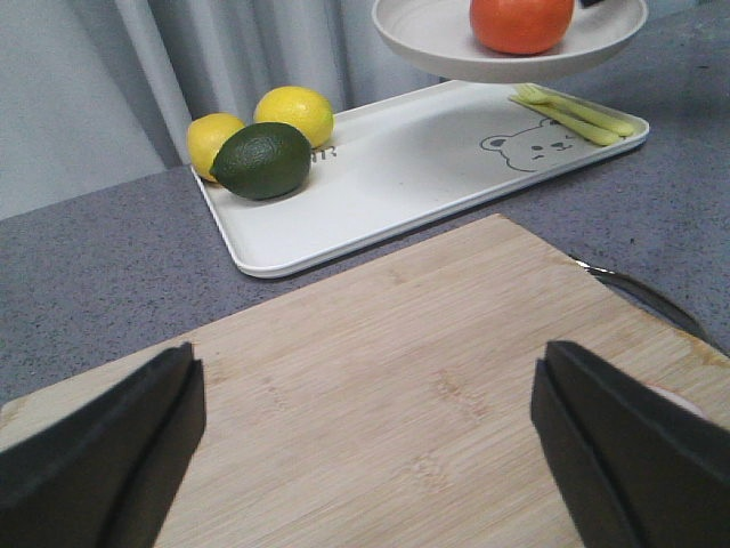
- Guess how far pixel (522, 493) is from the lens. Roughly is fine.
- Its depth is about 0.22 m.
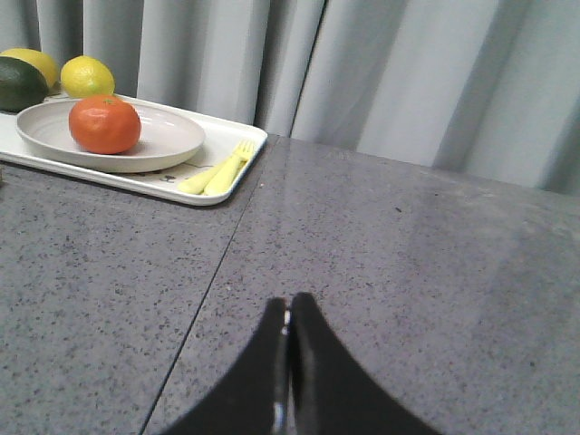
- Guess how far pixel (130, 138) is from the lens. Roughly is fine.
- Its depth is about 0.48 m.
